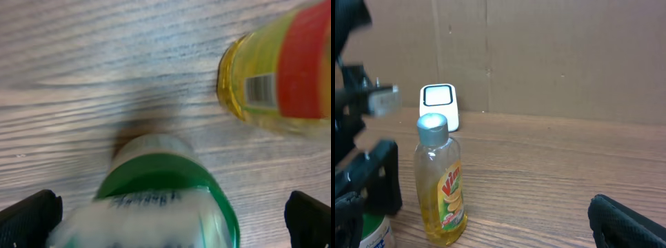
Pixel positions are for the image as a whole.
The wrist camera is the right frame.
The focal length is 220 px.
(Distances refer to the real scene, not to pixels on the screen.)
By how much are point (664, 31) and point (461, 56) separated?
465 mm

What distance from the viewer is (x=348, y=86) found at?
0.693 ft

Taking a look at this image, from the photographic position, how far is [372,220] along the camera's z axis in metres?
0.203

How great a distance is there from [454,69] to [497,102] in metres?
0.154

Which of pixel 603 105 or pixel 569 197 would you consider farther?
pixel 603 105

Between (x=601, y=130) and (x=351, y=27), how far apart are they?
544mm

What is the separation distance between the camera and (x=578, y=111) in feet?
1.996

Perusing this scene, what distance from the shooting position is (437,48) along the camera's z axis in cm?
60.5

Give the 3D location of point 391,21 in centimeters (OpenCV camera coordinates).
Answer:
(-30.3, -28.8, 59.6)

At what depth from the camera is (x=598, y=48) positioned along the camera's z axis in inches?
21.12

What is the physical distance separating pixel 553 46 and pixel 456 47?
0.824ft

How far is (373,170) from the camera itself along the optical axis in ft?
0.539

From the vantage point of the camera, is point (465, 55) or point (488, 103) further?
point (488, 103)

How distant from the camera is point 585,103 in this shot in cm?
59.5

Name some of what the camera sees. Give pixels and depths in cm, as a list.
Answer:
- dish-soap bottle (442,183): 23.5 cm
- scanner (438,103): 53.3 cm
- green-and-white container (374,231): 20.3 cm
- cardboard wall (575,56): 55.1 cm

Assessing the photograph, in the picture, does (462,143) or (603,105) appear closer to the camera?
(462,143)

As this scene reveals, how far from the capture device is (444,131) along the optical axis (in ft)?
0.745

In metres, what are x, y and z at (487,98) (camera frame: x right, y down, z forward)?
(-0.038, -0.074, 0.639)
